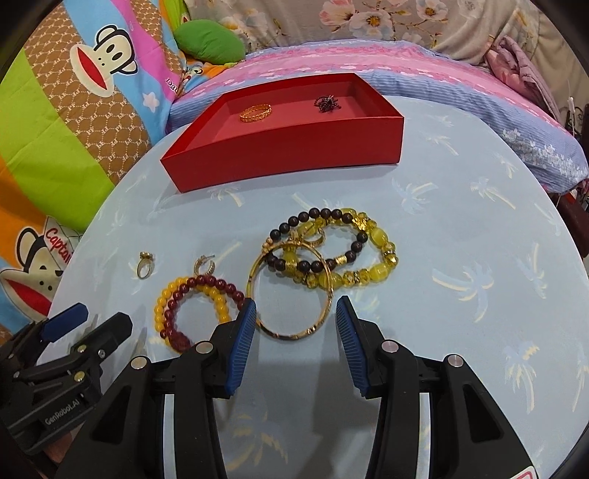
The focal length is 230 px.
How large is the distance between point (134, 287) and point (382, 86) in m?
0.503

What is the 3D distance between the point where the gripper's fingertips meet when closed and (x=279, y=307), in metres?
0.013

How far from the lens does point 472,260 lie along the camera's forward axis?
12.6 cm

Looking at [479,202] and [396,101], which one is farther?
[396,101]

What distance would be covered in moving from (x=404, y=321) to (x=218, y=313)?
114 mm

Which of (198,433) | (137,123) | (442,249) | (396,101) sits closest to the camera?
(198,433)

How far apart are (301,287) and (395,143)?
15.2 cm

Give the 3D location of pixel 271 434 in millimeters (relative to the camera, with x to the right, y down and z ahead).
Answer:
(-13, 100, 92)

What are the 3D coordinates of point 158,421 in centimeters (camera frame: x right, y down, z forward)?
(-4.7, 5.9, 5.0)

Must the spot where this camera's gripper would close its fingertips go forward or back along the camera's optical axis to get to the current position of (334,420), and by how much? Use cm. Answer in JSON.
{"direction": "back", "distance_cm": 3.7}

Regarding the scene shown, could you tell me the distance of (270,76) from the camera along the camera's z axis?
40.7 cm

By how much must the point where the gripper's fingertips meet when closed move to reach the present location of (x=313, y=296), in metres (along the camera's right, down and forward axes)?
(0.010, -0.007, 0.008)

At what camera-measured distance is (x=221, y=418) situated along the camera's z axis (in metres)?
0.099

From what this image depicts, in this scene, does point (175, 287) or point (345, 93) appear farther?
point (345, 93)

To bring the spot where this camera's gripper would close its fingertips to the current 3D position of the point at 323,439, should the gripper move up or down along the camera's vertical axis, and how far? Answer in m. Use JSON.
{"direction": "down", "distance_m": 0.062}

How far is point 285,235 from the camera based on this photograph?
0.168 meters

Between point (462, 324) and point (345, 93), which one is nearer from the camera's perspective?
point (462, 324)

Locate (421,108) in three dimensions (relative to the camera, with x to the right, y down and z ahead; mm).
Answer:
(205, -226, 279)

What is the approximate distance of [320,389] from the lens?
10.4 centimetres

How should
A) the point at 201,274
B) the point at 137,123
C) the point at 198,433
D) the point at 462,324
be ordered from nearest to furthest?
the point at 198,433 < the point at 462,324 < the point at 201,274 < the point at 137,123

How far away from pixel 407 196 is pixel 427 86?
1.180ft

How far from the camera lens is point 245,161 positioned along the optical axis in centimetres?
19.9

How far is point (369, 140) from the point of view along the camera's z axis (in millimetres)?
177

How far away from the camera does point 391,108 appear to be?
17.6cm

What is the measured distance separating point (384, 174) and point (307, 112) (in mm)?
191

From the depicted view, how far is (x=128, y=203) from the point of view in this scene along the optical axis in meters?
0.255

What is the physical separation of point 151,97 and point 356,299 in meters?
0.582
